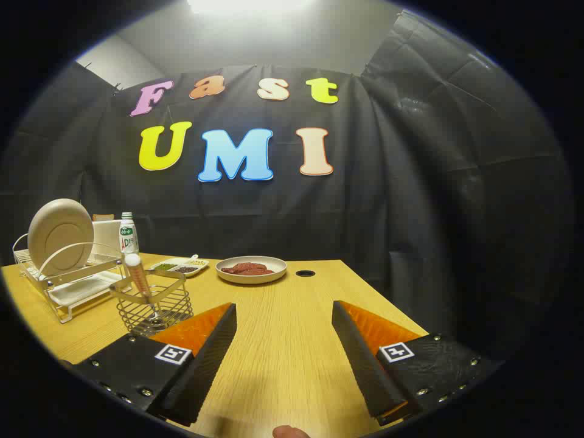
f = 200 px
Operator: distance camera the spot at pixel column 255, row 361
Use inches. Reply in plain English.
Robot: The distance from the camera to the spot at pixel column 255, row 361 is 6.7 in.
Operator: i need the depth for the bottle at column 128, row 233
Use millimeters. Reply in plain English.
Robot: The distance from the camera to the bottle at column 128, row 233 is 455 mm.
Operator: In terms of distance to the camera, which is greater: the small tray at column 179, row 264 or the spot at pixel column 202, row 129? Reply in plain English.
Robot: From the camera's viewpoint, the farther of the small tray at column 179, row 264 and the spot at pixel column 202, row 129 is the spot at pixel column 202, row 129.
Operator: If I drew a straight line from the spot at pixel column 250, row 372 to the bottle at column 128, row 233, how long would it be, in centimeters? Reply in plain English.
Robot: The spot at pixel column 250, row 372 and the bottle at column 128, row 233 are 56.8 cm apart.
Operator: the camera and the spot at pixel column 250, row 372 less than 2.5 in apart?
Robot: no
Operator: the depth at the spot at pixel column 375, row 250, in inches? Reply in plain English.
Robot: The depth of the spot at pixel column 375, row 250 is 34.8 in.
